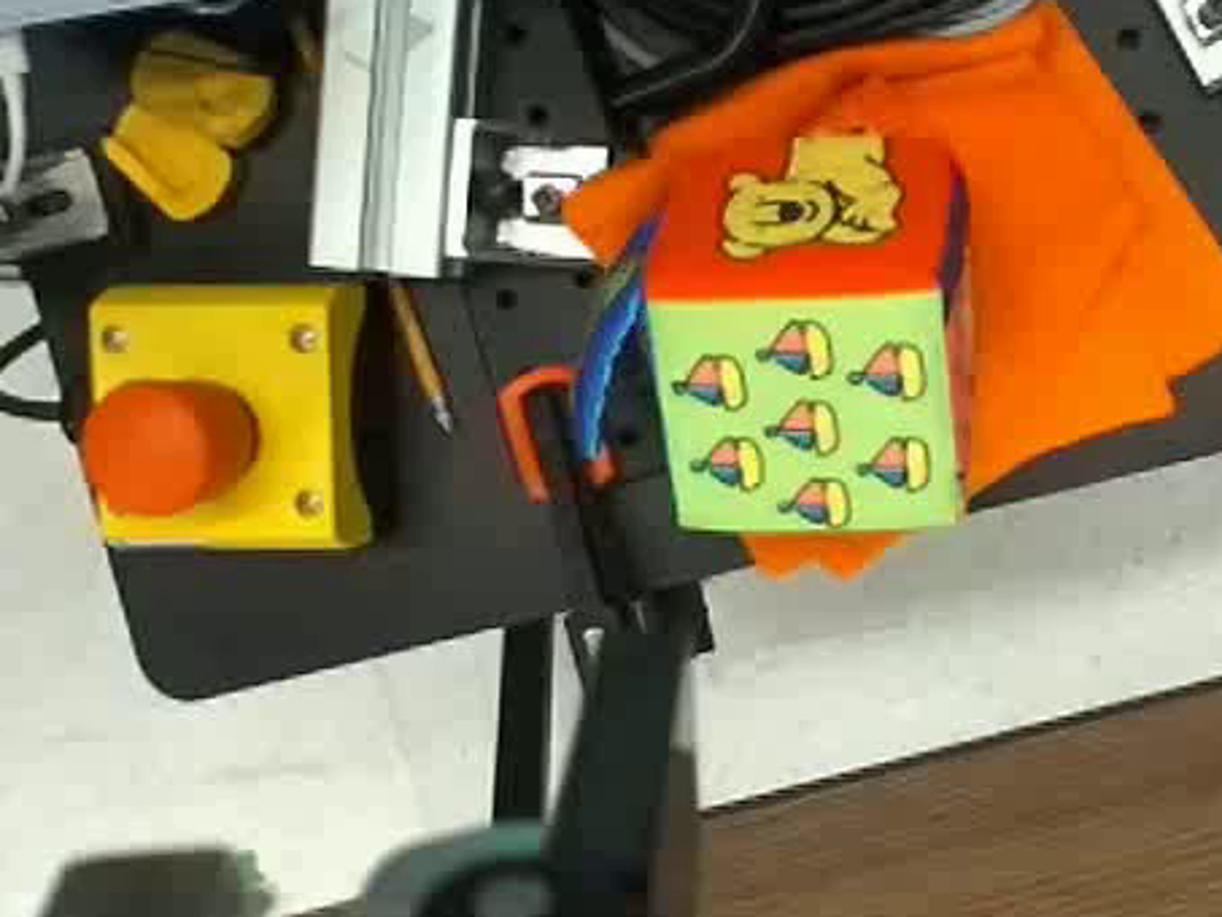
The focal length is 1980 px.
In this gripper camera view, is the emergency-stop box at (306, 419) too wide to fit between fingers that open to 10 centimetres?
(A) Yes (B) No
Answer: B
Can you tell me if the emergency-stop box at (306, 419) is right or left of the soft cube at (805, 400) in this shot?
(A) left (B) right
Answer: A
